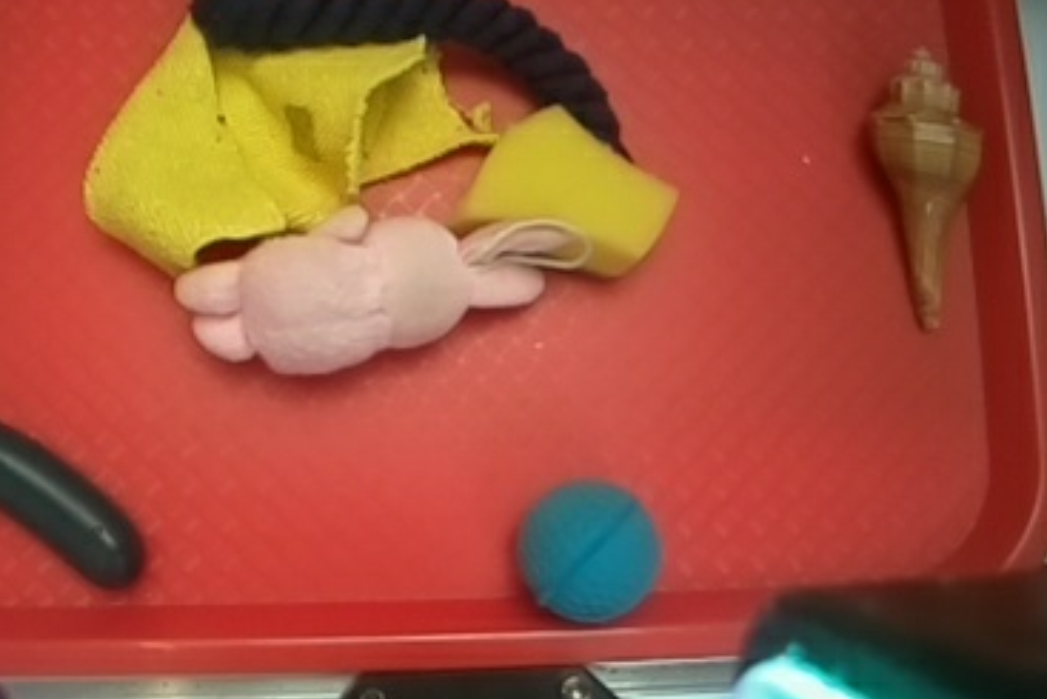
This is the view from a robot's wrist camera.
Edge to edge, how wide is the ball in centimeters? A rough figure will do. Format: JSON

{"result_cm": 4}

